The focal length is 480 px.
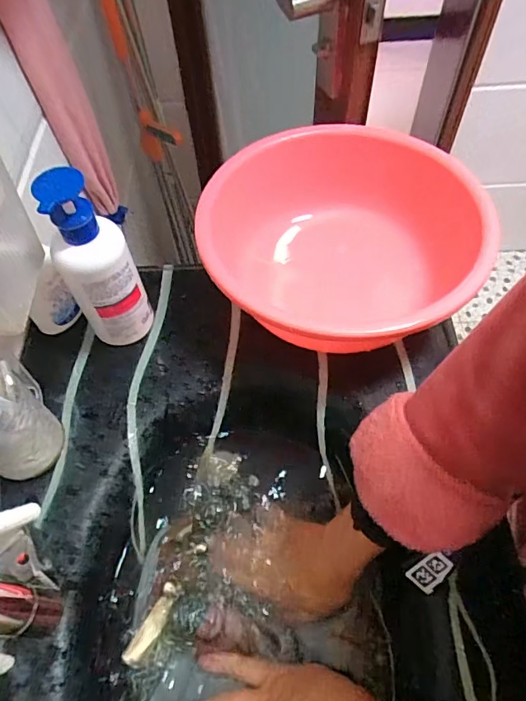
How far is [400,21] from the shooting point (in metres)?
2.04

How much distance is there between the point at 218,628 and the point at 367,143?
556 millimetres

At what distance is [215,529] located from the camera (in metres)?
0.49

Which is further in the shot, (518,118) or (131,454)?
(518,118)

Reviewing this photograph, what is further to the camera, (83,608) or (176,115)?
(176,115)

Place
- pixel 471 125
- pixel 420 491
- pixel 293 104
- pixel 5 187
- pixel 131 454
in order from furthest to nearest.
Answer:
pixel 471 125, pixel 293 104, pixel 131 454, pixel 5 187, pixel 420 491

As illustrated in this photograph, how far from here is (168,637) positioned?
45.0 centimetres

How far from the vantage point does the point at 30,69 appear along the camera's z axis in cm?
58.7

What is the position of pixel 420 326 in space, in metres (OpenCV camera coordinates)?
(0.145, -0.022, 0.438)

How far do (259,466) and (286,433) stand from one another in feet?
0.16

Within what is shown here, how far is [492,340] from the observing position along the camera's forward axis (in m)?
0.28

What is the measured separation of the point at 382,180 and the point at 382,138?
0.05 m

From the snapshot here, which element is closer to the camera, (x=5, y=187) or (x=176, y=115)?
(x=5, y=187)

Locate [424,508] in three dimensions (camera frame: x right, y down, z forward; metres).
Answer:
(0.112, 0.110, 0.332)

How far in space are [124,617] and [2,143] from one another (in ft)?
1.68

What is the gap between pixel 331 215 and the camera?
0.64 meters

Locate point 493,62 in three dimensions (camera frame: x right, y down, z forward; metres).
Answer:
(0.512, -0.640, 1.062)

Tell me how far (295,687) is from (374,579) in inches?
4.67

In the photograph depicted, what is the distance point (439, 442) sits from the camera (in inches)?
12.55

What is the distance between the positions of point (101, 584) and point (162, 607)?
0.201ft

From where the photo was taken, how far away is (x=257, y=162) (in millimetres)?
583

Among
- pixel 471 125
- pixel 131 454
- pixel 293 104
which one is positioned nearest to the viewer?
pixel 131 454

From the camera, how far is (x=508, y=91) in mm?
1141
